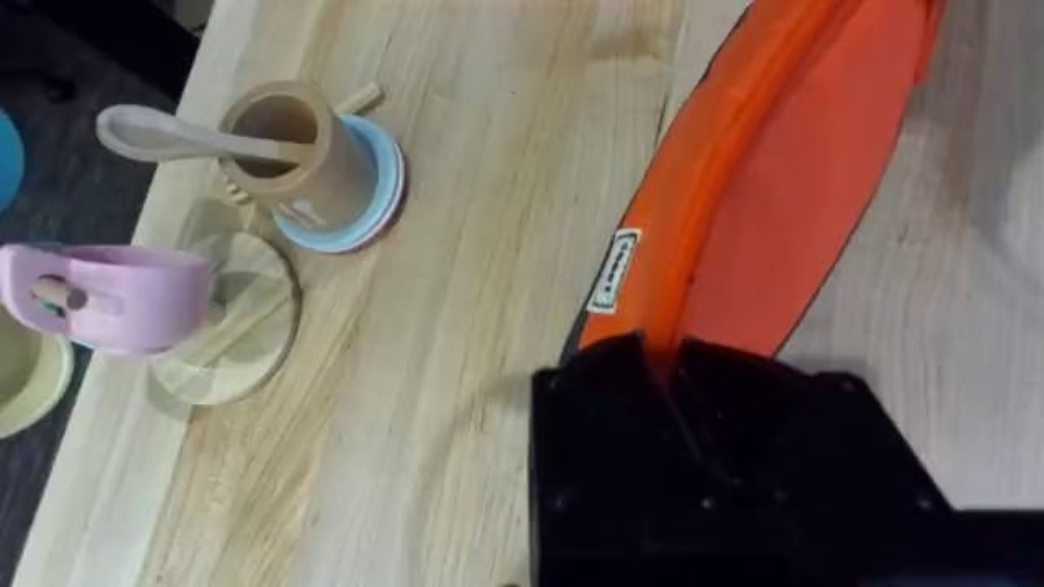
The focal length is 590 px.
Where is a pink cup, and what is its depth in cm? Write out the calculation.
Pixel: (142, 284)
Opposite edges: (104, 350), (105, 246)
Size in pixels = √((105 − 104)² + (350 − 246)²) = 104 px
Actual size ≈ 4.3 cm
Distance = focal length × actual size / size in pixels = 590 × 4.3 / 104 = 24.4 cm
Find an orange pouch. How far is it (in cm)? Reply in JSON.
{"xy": [770, 162], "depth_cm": 21.3}
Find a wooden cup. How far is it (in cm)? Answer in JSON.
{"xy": [317, 193], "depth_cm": 28.6}
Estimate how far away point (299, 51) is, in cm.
37.8
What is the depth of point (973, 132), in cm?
26.2
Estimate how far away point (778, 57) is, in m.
0.204
